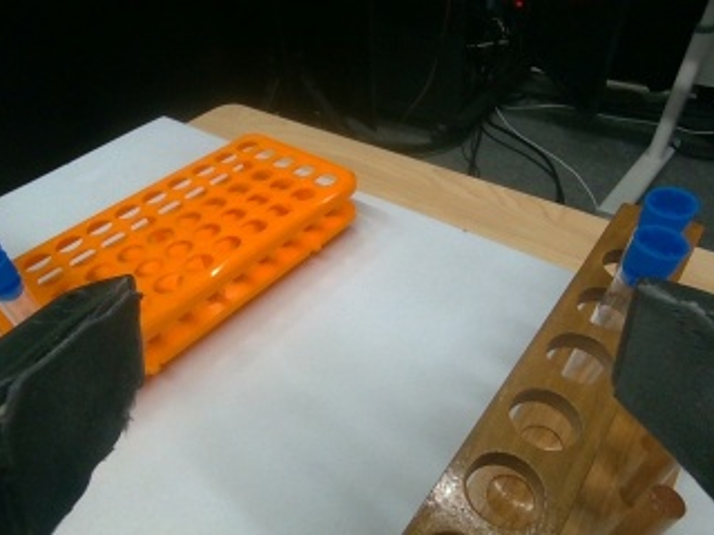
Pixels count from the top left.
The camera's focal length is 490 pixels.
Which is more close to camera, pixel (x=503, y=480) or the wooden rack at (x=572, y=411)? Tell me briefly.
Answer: the wooden rack at (x=572, y=411)
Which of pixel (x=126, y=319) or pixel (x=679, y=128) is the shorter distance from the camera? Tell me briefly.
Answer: Closer: pixel (x=126, y=319)
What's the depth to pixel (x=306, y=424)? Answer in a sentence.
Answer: I'd say 10.3 in.
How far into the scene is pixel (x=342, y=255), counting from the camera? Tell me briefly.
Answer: 14.2 in or so.
